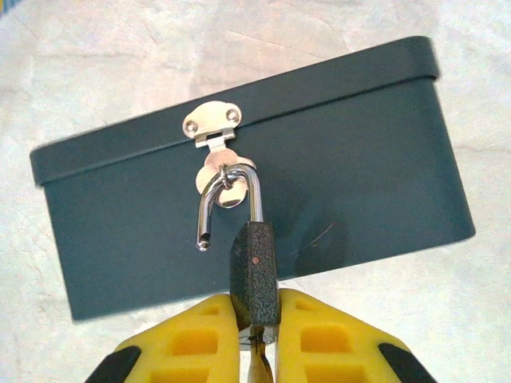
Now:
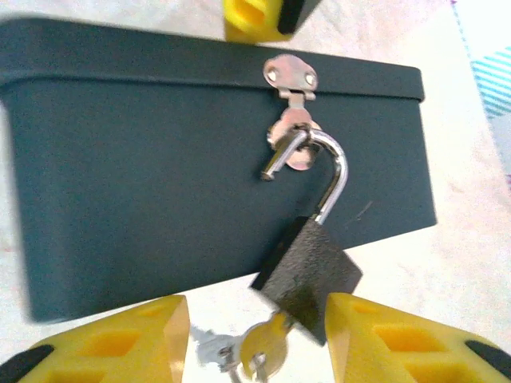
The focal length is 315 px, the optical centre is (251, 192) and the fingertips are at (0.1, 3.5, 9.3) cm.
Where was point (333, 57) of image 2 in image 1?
[267, 79]
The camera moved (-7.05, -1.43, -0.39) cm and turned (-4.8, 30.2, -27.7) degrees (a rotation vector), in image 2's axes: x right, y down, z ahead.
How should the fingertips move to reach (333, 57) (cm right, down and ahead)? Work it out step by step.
Same point in image 1: (267, 79)
Lens distortion: small
Without the rotation = (267, 79) rotated by (4.8, -30.2, 27.7) degrees = (161, 20)
Shift in x = 161 - 333 = -172 px
Pixels from centre = 161 - 251 = -90 px
Depth = (focal length * move right - pixels from centre * move ahead) / shift = (315 * (-7.05) - (-90) * (-0.39)) / (-172) = (-2220.75 - 35.1) / (-172) = -2255.85 / (-172) = 13.1 cm
Right of the camera = (x - centre x) * depth / focal length = (333 - 251) * 13.1 / 315 = 3.4 cm
Down from the camera = (y - centre y) * depth / focal length = (57 - 192) * 13.1 / 315 = -5.6 cm
Offset = (right, down, depth) - fingertips = (3.4, -5.6, 13.1) - (0.1, 3.5, 9.3) = (3.3, -9.1, 3.8) cm
Would closing now pinch that exact spot? no
